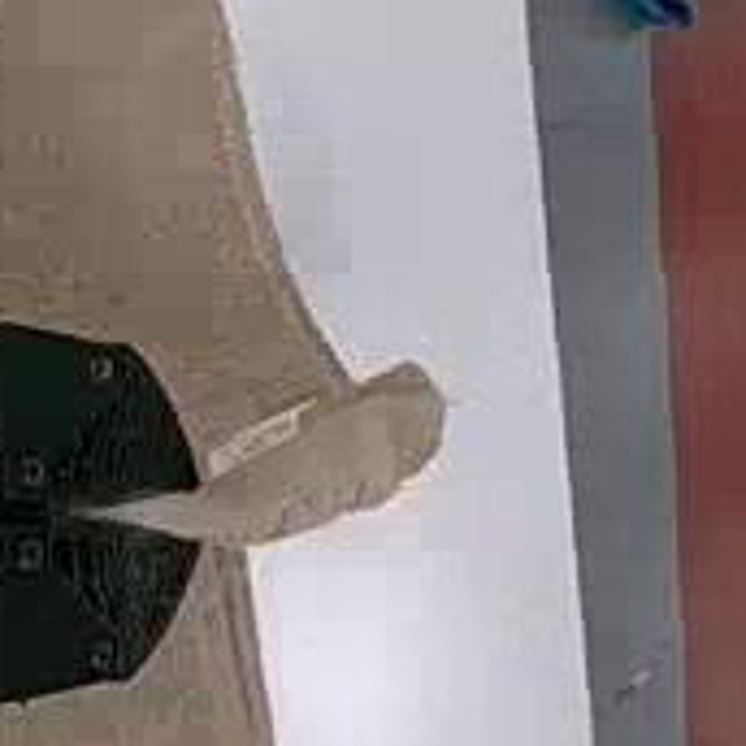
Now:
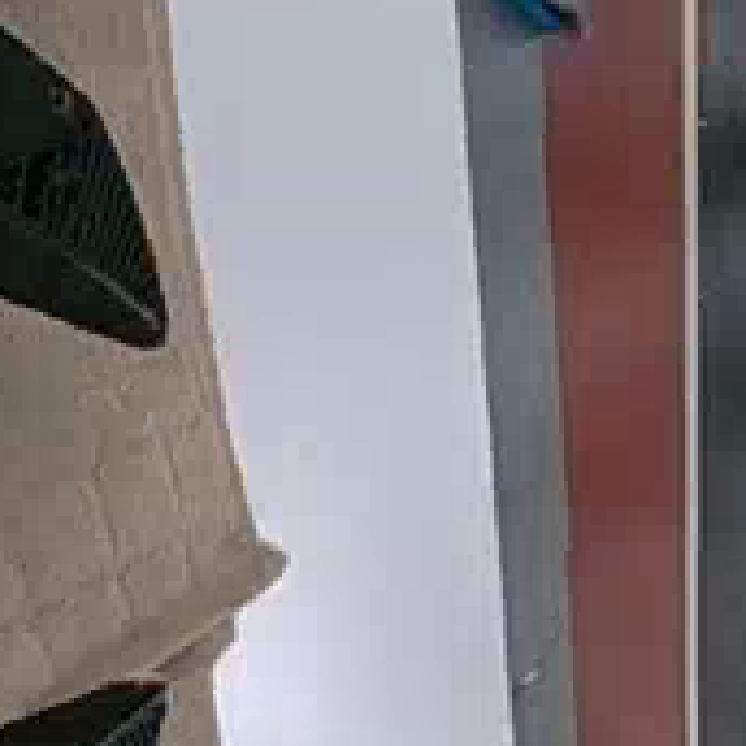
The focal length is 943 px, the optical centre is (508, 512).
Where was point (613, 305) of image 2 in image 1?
[727, 298]
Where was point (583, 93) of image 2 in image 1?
[695, 81]
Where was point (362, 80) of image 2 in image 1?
[422, 92]
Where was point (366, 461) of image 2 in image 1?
[431, 480]
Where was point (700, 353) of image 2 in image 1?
out of view
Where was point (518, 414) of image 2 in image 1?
[627, 411]
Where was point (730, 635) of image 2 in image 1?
out of view
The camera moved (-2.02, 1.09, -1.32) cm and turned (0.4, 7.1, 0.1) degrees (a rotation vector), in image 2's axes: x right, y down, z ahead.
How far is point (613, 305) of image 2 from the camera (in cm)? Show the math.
Match in image 1: (727, 298)
Lens distortion: small
With the camera's turn undone = (727, 298) rotated by (-0.4, -7.1, -0.1) degrees = (606, 309)
Parallax in x = 606 - 613 = -7 px, too small to triangulate
Depth ≈ 255.6 cm
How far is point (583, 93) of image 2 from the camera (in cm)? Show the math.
Match in image 1: (695, 81)
Lens distortion: small
With the camera's turn undone = (695, 81) rotated by (-0.4, -7.1, -0.1) degrees = (575, 96)
Parallax in x = 575 - 583 = -8 px, too small to triangulate
Depth ≈ 227.0 cm
